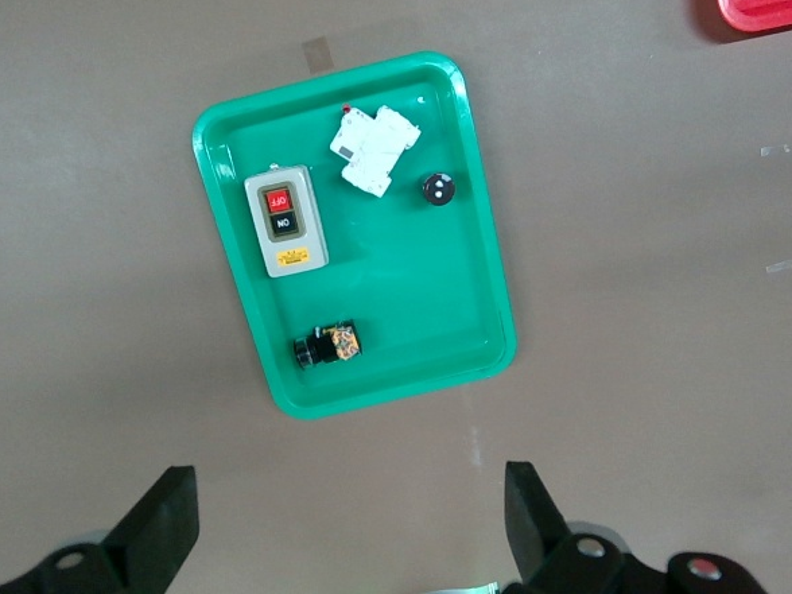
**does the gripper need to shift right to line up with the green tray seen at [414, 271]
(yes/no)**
Yes.

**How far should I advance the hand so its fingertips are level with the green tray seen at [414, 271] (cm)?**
39.3

